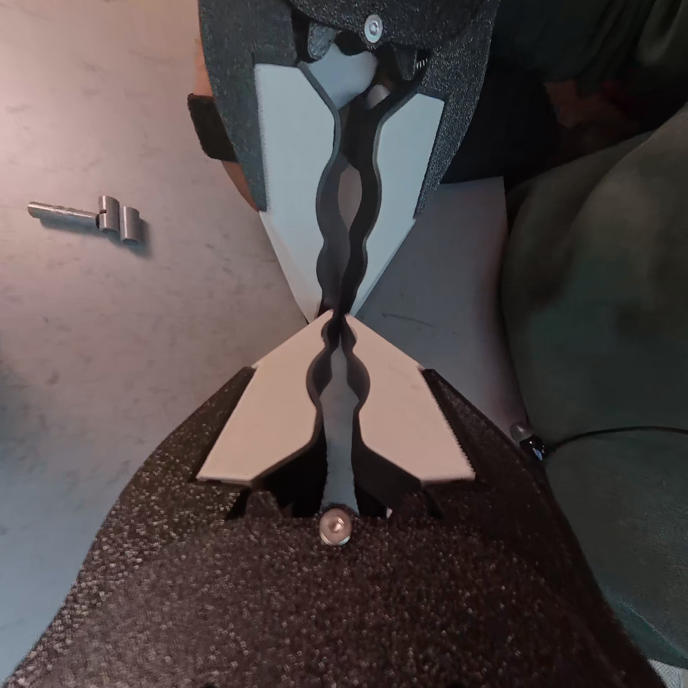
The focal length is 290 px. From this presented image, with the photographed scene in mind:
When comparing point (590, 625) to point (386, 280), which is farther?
point (386, 280)

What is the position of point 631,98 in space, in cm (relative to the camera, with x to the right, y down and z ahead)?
(22.5, -19.2, 22.6)

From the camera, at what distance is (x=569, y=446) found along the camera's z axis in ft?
0.536

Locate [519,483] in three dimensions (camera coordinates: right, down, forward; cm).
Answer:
(3.9, 3.1, 6.3)

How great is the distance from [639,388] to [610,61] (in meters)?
0.250

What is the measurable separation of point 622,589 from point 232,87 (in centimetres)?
27.2

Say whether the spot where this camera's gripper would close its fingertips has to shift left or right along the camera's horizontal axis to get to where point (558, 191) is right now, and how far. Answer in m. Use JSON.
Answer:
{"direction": "right", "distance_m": 0.152}

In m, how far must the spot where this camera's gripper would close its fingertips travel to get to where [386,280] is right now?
0.047

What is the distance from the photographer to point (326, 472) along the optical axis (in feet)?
0.488

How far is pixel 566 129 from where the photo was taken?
0.245 meters

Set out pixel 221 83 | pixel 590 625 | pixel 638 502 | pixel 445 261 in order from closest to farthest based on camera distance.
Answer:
pixel 590 625 < pixel 221 83 < pixel 638 502 < pixel 445 261

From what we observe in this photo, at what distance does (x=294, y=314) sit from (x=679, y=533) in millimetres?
204

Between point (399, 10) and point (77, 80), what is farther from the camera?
point (77, 80)

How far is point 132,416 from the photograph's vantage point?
128 mm

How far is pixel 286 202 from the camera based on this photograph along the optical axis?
107mm

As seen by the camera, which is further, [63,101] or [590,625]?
[63,101]

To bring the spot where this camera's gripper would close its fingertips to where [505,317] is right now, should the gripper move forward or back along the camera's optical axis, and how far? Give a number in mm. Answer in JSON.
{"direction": "forward", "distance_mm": 46}

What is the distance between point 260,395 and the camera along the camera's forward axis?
3.39 inches

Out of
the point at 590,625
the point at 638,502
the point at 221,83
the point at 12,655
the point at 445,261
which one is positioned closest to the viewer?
the point at 590,625

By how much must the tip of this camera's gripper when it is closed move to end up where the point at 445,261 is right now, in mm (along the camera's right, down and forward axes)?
(70, -43, 46)

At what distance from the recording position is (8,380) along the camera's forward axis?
0.384 ft

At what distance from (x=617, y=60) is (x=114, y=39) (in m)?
0.335

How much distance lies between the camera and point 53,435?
11.8 centimetres

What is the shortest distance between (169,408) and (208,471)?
0.084 m

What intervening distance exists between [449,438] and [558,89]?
0.325 metres

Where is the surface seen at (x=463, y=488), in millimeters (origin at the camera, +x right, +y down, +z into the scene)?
(26, 31, 63)

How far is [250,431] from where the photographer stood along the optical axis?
0.244 ft
